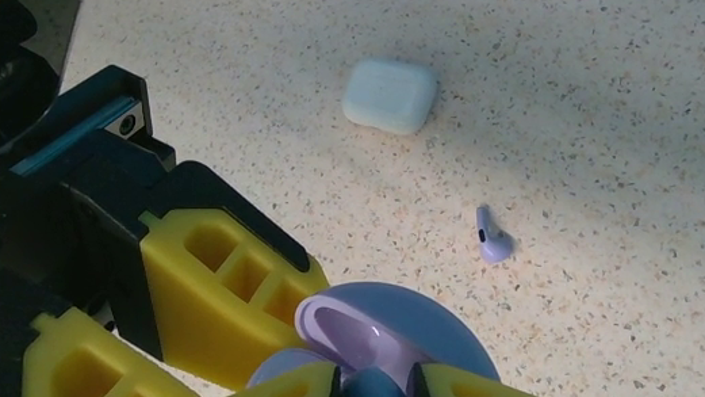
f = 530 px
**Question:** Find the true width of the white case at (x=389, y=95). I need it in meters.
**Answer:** 0.057

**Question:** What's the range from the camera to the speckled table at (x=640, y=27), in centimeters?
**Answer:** 29.1

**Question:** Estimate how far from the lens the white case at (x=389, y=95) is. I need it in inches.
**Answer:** 12.8

